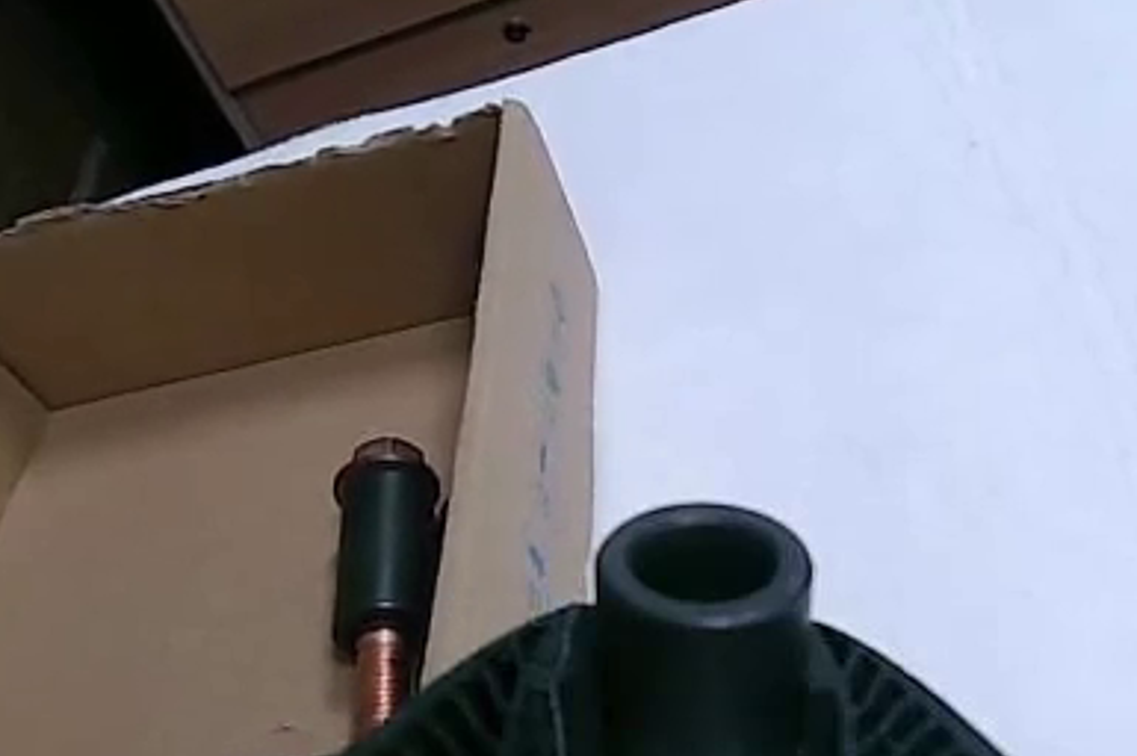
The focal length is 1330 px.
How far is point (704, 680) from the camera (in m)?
0.117
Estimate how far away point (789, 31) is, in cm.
33.8
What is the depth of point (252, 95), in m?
0.937
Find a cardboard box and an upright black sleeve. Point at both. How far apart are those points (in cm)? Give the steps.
Cardboard box: at (524, 370), depth ≈ 23.1 cm
Upright black sleeve: at (707, 727), depth ≈ 12.0 cm
Gap across the image ≈ 4.9 cm
Depth gap = 23.1 - 12.0 = 11.1 cm
Distance = √(gap across the image² + depth gap²) = √(4.9² + 11.1²) = 12.1 cm
